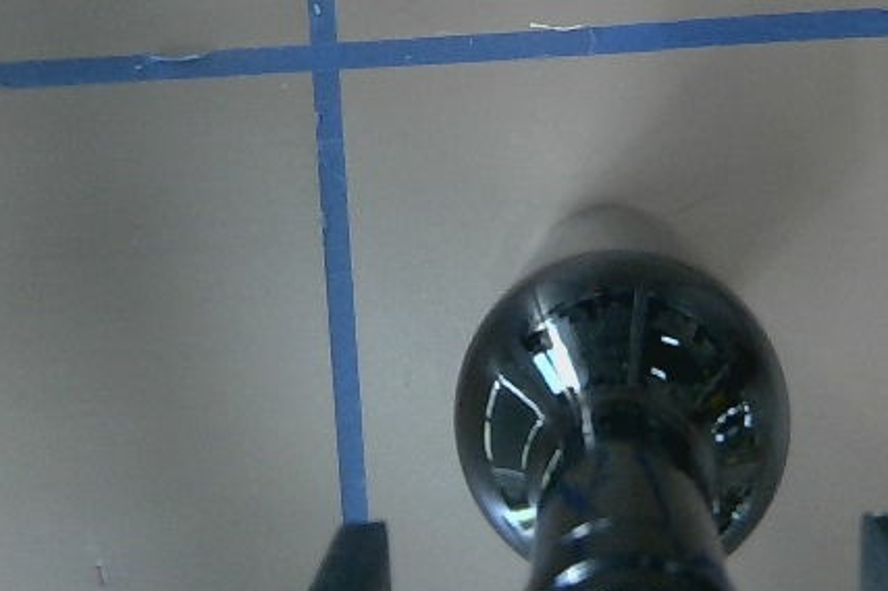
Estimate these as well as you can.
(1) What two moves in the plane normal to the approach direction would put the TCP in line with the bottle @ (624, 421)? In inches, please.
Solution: right by 0.1, up by 0.7
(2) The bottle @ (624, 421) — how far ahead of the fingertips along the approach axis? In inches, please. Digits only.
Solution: 0.7
